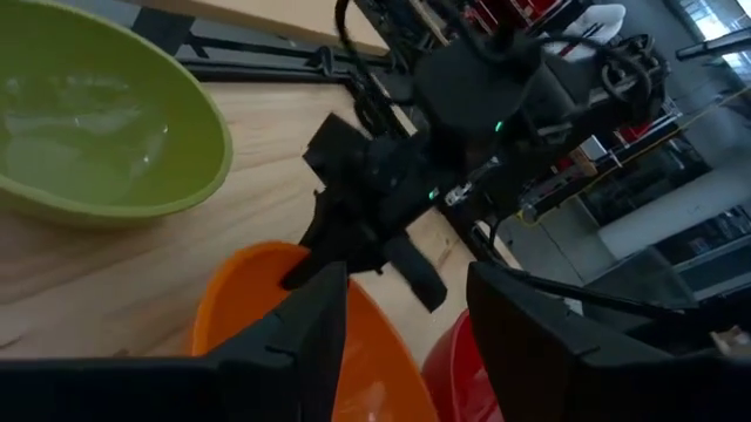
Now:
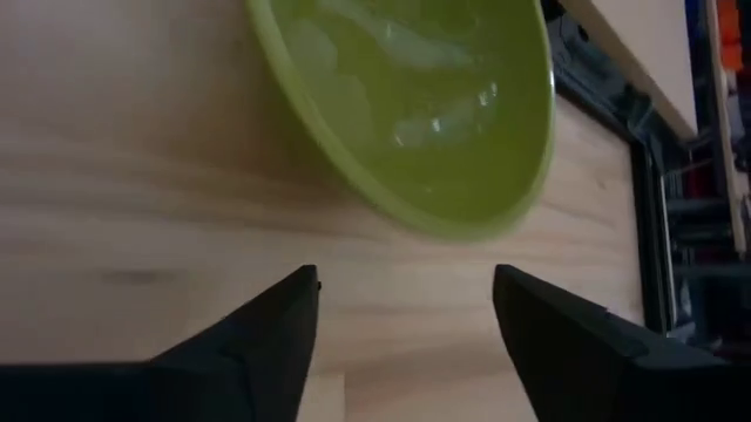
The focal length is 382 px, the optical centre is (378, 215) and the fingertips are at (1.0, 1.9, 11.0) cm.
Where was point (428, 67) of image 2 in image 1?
[115, 129]
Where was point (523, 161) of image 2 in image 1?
[216, 146]
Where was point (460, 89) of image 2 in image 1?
[146, 131]
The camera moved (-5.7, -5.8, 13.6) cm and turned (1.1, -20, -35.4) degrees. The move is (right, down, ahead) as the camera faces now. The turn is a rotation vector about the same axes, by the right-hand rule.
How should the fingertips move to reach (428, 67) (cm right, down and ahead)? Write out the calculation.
Match in image 1: (115, 129)
Lens distortion: small
Corrected for the turn = (115, 129) rotated by (-1.1, 20, 35.4) degrees = (352, 65)
Parallax in x = 352 - 428 = -76 px
Pixels from centre = 352 - 378 = -26 px
Depth = (focal length · move right - pixels from centre · move ahead) / parallax = (382 · (-5.7) - (-26) · 13.6) / (-76) = (-2177.4 - (-353.6)) / (-76) = -1823.8 / (-76) = 24.0 cm
Right of the camera = (x - centre x) · depth / focal length = (428 - 378) · 24.0 / 382 = 3.1 cm
Down from the camera = (y - centre y) · depth / focal length = (67 - 215) · 24.0 / 382 = -9.3 cm
Offset = (right, down, depth) - fingertips = (3.1, -9.3, 24.0) - (1.0, 1.9, 11.0) = (2.1, -11.2, 13.0) cm
Is that point where the fingertips would close? no
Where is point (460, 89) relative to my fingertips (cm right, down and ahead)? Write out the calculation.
Match in image 1: (146, 131)
Lens distortion: small
Corrected for the turn = (146, 131) rotated by (-1.1, 20, 35.4) degrees = (371, 78)
Parallax in x = 371 - 460 = -89 px
Pixels from centre = 371 - 378 = -7 px
Depth = (focal length · move right - pixels from centre · move ahead) / parallax = (382 · (-5.7) - (-7) · 13.6) / (-89) = (-2177.4 - (-95.2)) / (-89) = -2082.2 / (-89) = 23.4 cm
Right of the camera = (x - centre x) · depth / focal length = (460 - 378) · 23.4 / 382 = 5.0 cm
Down from the camera = (y - centre y) · depth / focal length = (89 - 215) · 23.4 / 382 = -7.7 cm
Offset = (right, down, depth) - fingertips = (5.0, -7.7, 23.4) - (1.0, 1.9, 11.0) = (4.0, -9.6, 12.4) cm
Is that point where the fingertips would close? no
